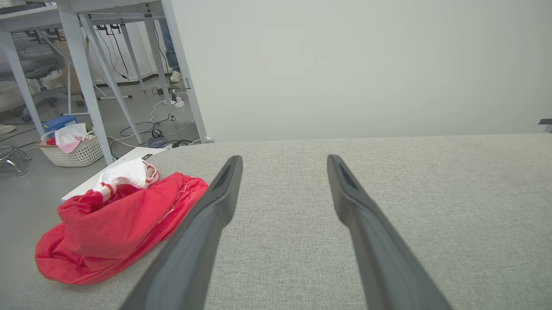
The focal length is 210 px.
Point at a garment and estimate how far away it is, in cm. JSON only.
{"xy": [112, 224], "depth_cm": 19.7}
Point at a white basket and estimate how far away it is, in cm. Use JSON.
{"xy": [79, 158], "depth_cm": 105.6}
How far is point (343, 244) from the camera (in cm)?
24.0
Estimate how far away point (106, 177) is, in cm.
26.2
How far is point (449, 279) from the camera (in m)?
0.199
